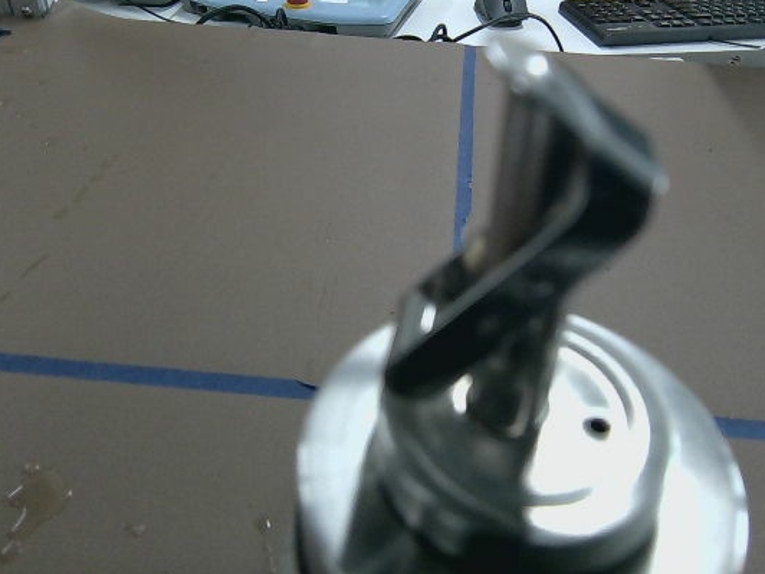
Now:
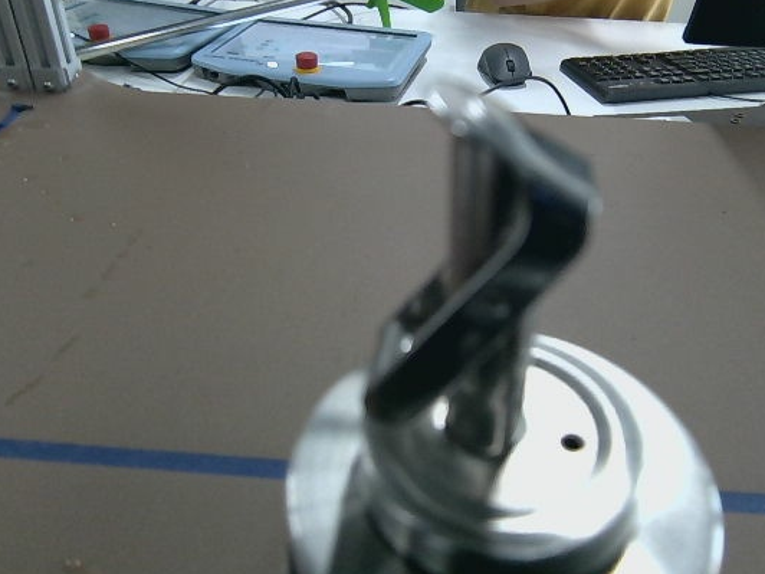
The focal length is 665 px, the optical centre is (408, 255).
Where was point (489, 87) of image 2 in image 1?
[482, 25]
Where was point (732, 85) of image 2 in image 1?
[734, 31]
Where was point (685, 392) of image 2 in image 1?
[654, 321]
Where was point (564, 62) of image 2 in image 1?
[563, 3]
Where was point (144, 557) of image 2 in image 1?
[104, 463]
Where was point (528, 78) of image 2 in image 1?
[525, 18]
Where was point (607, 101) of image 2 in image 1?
[604, 43]
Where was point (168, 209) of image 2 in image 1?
[145, 135]
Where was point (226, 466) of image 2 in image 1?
[190, 381]
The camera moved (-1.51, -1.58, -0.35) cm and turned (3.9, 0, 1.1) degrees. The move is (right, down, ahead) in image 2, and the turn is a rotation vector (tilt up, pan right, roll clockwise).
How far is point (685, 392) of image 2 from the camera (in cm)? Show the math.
Match in image 1: (654, 321)
Lens distortion: small
Corrected for the turn = (654, 321) rotated by (-3.9, 0, -1.1) degrees = (658, 362)
Shift in y = 362 - 392 = -30 px
Pixels from centre = 362 - 255 = 107 px
Depth = (focal length × move down - pixels from centre × move ahead) / shift = (665 × (-1.58) - 107 × (-0.35)) / (-30) = (-1050.7 - (-37.45)) / (-30) = -1013.25 / (-30) = 33.8 cm
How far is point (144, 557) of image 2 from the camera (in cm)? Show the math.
Match in image 1: (104, 463)
Lens distortion: small
Corrected for the turn = (104, 463) rotated by (-3.9, 0, -1.1) degrees = (101, 520)
Shift in x = 101 - 144 = -43 px
Pixels from centre = 101 - 408 = -307 px
Depth = (focal length × move right - pixels from centre × move ahead) / shift = (665 × (-1.51) - (-307) × (-0.35)) / (-43) = (-1004.15 - 107.45) / (-43) = -1111.6 / (-43) = 25.9 cm
